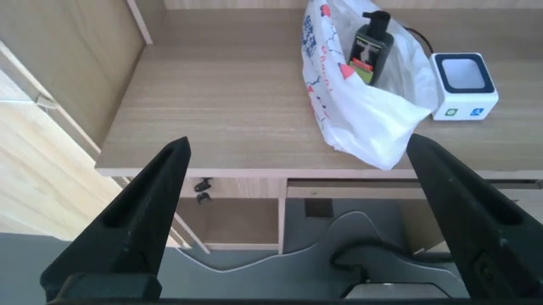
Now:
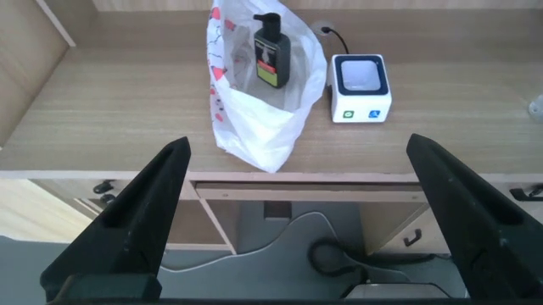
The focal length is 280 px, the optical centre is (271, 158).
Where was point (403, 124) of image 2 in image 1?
[502, 123]
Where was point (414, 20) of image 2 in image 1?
[486, 19]
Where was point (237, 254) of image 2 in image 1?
[283, 254]
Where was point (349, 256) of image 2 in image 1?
[394, 255]
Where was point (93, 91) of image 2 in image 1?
[182, 88]
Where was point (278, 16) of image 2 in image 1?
[388, 14]
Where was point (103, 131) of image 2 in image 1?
[202, 129]
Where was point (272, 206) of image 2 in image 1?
[313, 205]
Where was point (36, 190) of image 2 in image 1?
[113, 188]
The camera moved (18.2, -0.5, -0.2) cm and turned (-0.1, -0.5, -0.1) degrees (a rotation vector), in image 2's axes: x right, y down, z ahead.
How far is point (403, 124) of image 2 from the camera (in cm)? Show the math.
Same point in image 1: (502, 123)
Lens distortion: small
With the camera's turn undone = (502, 123) rotated by (0.1, 0.5, 0.1) degrees = (506, 123)
Shift in x = 506 − 403 = 103 px
Pixels from centre = 506 − 271 = 235 px
Depth = (focal length × move right − pixels from centre × move ahead) / shift = (280 × 18.2 − 235 × (-0.2)) / 103 = (5096 − (-47)) / 103 = 5143 / 103 = 49.9 cm
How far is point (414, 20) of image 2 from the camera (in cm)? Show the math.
Same point in image 1: (486, 19)
Lens distortion: small
With the camera's turn undone = (486, 19) rotated by (0.1, 0.5, 0.1) degrees = (490, 18)
Shift in x = 490 − 414 = 76 px
Pixels from centre = 490 − 271 = 219 px
Depth = (focal length × move right − pixels from centre × move ahead) / shift = (280 × 18.2 − 219 × (-0.2)) / 76 = (5096 − (-43.8)) / 76 = 5139.8 / 76 = 67.6 cm
